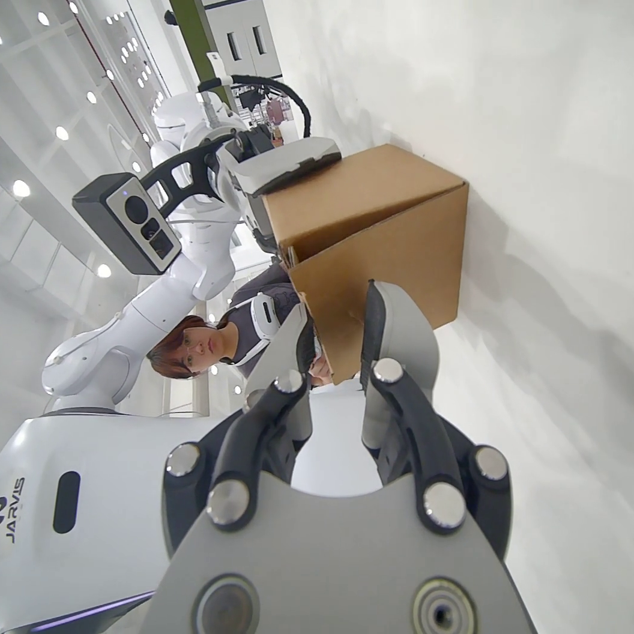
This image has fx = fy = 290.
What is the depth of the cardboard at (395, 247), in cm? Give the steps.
Actual size ≈ 7.7 cm
Edges: (296, 289), (465, 218)
Size in pixels = √((465 − 296)² + (289 − 218)²) = 183 px
Depth = focal length × actual size ÷ size in pixels = 290 × 7.7 ÷ 183 = 12.2 cm
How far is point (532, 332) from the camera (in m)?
0.101
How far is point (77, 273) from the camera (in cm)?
416.8
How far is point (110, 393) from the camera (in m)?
0.496
